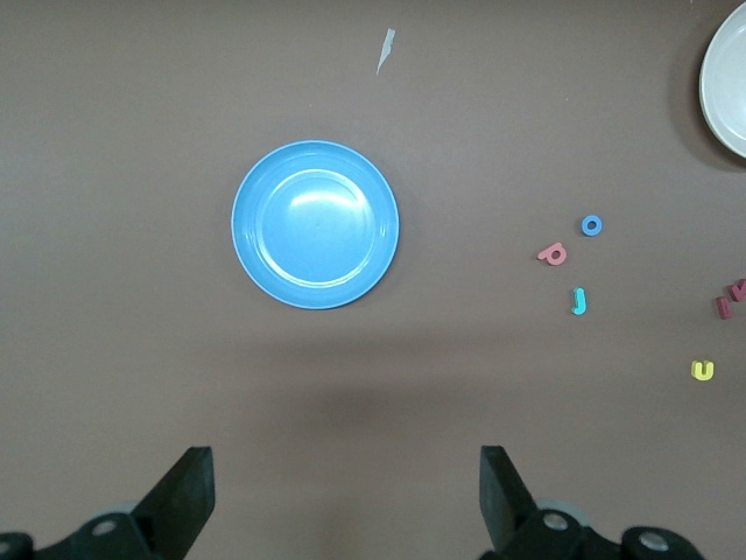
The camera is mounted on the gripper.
[INFO] axial distance tip to the blue plate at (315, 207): 400 mm
[INFO] end effector lateral offset to the blue plate: Left 65 mm
